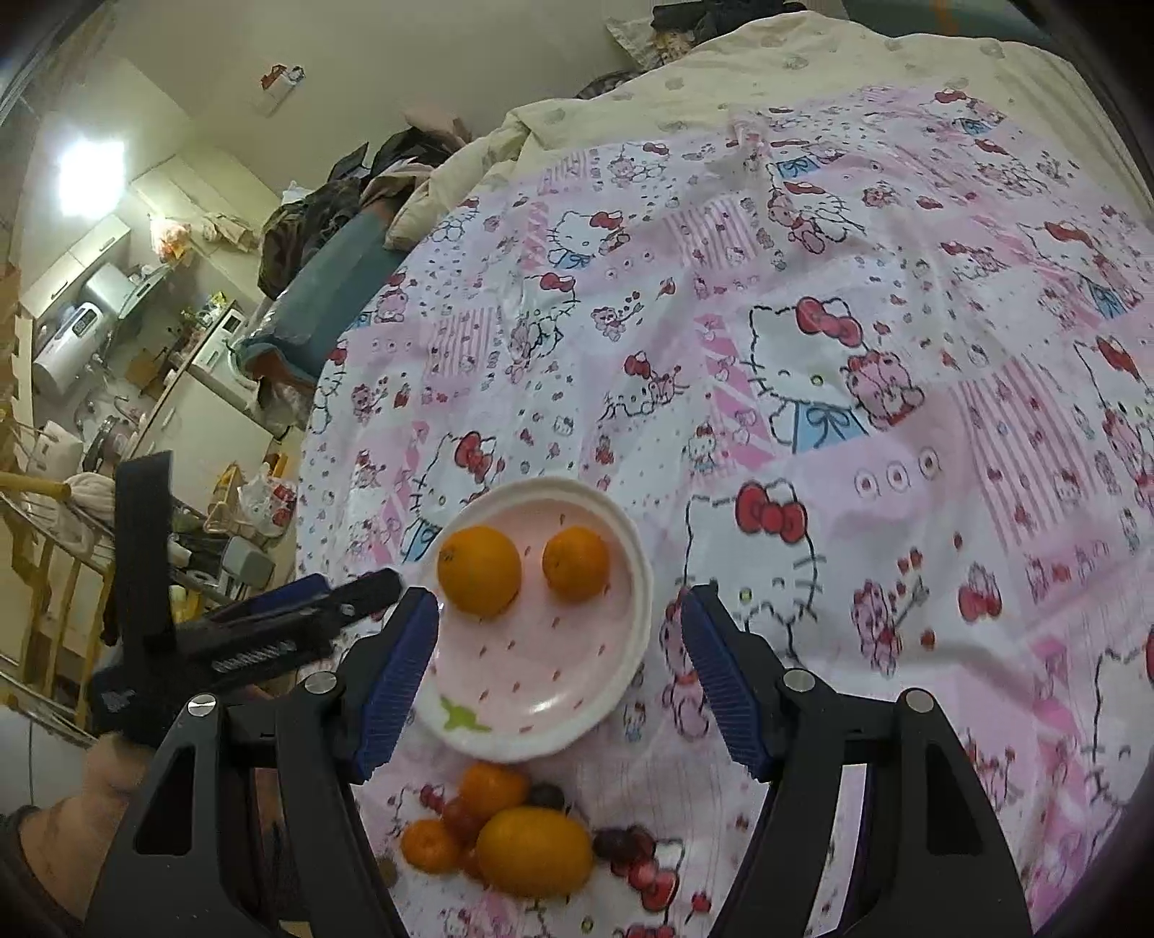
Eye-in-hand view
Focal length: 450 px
Question: Would you mind estimating how wide the large orange at (478, 561) is in cm? Tell me briefly.
Answer: Somewhere near 5.8 centimetres.

Question: Give the depth of the plate at (514, 685) relative to the camera. Answer in cm. Tell me briefly.
Answer: The camera is 27.6 centimetres from the plate at (514, 685).

